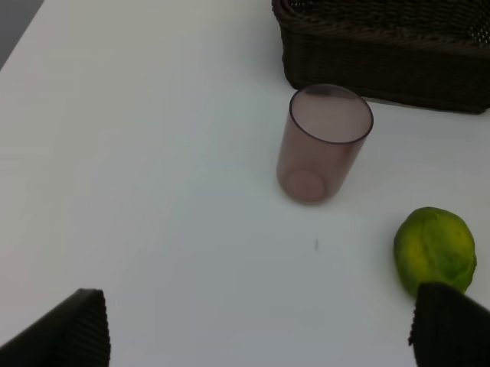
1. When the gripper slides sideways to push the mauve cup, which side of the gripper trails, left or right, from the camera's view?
left
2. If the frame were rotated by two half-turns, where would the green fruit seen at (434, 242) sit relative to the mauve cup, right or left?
right
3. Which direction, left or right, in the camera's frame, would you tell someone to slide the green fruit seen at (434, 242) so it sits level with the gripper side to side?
left
